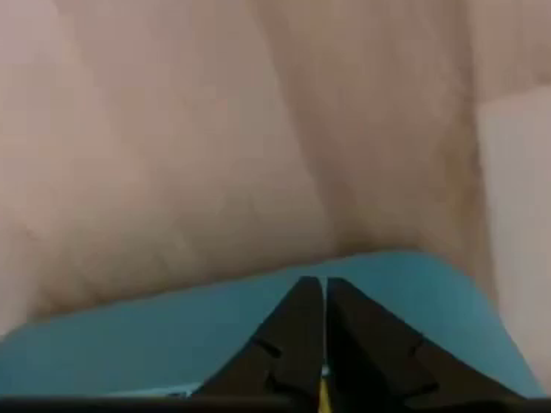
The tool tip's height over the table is 0.037 metres.
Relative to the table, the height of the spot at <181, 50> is 0.000 metres.
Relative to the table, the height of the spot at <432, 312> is 0.030 metres.
